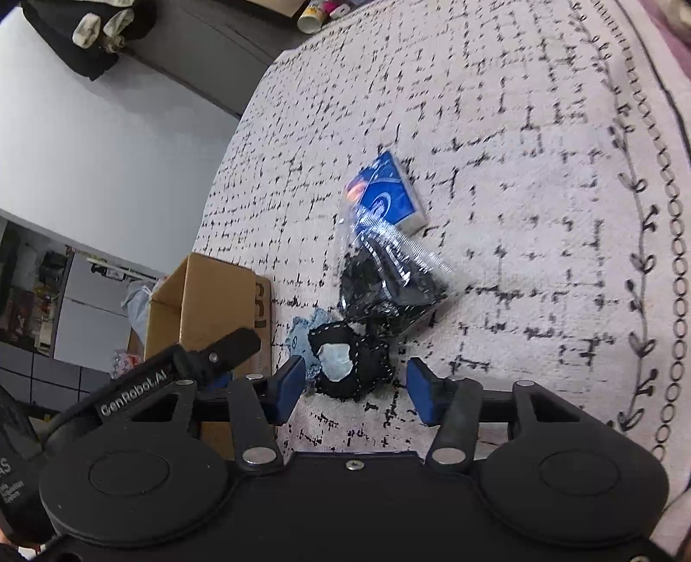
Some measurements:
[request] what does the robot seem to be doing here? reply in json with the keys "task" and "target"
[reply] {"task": "reaching to pick up an item from the cloth-covered surface", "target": "fuzzy black item with a pale patch"}
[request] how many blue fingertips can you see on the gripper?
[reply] just two
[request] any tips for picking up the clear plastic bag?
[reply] pinch it gently and lift slowly, since the thin plastic can slip or tear.
[request] Which one is closer to the lens, the spot at (350, 365) or the spot at (492, 305), in this image?
[reply] The spot at (492, 305).
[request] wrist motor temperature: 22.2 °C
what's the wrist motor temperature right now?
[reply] 22.2 °C
[request] How far is the spot at (350, 365) to the spot at (426, 512)?
[reply] 6.4 inches.
[request] Which has the larger distance to the camera, the spot at (426, 512) or the spot at (224, 65)?
[reply] The spot at (224, 65).
